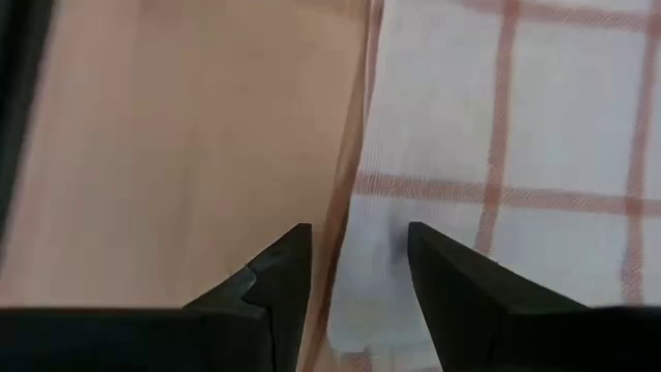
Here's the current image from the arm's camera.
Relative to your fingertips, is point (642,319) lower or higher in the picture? lower
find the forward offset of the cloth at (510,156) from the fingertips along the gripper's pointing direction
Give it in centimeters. 1.9cm
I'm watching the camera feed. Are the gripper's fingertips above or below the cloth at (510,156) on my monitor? below
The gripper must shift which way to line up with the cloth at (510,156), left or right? right
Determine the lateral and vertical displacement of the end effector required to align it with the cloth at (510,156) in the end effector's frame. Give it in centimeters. 5.3cm to the right; 2.4cm up
